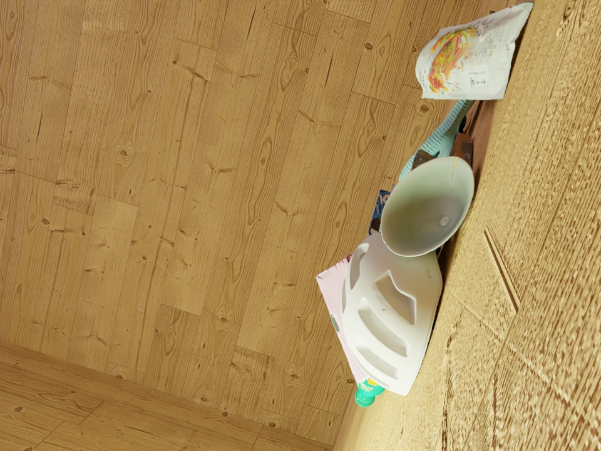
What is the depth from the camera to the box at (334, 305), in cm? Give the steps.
Edges: (337, 262), (358, 383)
True size across the view ≈ 23.7 cm
Size in pixels = √((358 − 337)² + (383 − 262)²) = 123 px
Focal length ≈ 570 px
Distance = focal length × true size ÷ size in pixels = 570 × 23.7 ÷ 123 = 109.8 cm
